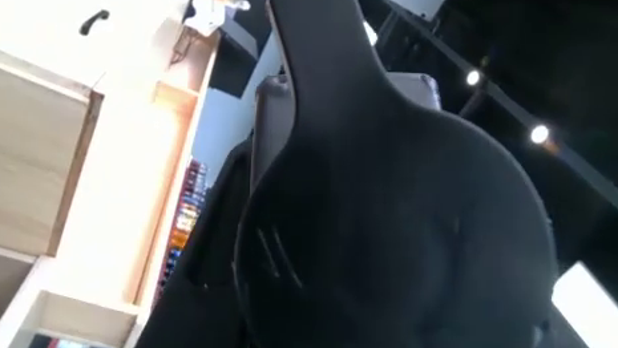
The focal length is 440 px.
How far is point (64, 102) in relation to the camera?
1.843 ft

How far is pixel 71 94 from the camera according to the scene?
558mm

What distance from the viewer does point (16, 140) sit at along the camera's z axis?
0.579 metres

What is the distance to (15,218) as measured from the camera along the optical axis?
64.0 cm

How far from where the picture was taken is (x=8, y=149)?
0.585 m

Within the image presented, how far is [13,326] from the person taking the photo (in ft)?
1.837

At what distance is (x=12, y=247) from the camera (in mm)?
663
